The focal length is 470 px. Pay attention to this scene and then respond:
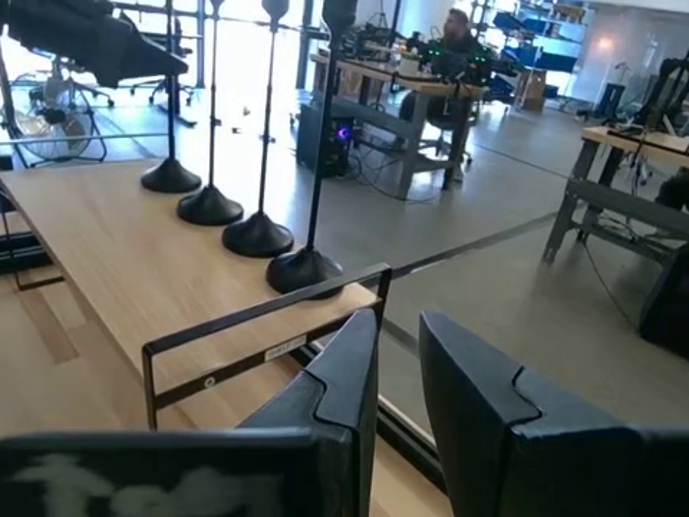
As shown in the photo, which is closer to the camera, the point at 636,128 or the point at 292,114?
the point at 636,128

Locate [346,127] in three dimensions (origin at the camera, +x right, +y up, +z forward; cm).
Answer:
(1.9, 100.8, 357.4)

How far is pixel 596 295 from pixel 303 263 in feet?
8.511

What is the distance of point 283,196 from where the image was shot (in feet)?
10.560

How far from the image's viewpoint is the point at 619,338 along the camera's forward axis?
7.209 ft

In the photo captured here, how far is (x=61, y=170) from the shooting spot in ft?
1.785

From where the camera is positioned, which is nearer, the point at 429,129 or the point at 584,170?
the point at 584,170

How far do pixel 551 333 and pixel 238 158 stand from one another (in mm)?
2677

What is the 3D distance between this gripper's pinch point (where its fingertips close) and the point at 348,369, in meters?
0.037

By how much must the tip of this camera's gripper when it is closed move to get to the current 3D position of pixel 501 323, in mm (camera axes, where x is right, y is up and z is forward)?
(733, -292, 2080)

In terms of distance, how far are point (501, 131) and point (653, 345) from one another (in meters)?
3.364

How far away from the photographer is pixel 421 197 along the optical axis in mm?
3556

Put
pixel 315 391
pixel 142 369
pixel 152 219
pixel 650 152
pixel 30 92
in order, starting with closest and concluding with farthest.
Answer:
1. pixel 315 391
2. pixel 142 369
3. pixel 152 219
4. pixel 650 152
5. pixel 30 92

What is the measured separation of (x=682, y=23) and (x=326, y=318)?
453.0 cm

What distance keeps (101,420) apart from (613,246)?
3.474 m

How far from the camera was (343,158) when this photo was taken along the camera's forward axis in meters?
3.640

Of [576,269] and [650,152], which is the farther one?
[576,269]

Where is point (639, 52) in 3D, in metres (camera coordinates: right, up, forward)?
(2.453, 1.713, 3.731)

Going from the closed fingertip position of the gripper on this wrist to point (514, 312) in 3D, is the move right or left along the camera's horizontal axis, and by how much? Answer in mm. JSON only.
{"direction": "right", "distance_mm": 833}

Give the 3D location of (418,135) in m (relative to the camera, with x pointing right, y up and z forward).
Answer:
(0.531, 0.879, 3.314)

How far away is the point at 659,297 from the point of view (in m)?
2.145

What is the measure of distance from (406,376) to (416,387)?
5.9 cm

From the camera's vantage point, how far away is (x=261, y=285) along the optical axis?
392mm

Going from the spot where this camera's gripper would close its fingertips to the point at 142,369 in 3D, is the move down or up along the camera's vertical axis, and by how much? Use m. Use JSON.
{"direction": "down", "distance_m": 0.045}

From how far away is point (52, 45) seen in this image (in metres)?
0.413

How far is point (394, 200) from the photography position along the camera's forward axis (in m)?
3.423

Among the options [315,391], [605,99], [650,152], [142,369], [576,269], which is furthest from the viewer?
[605,99]
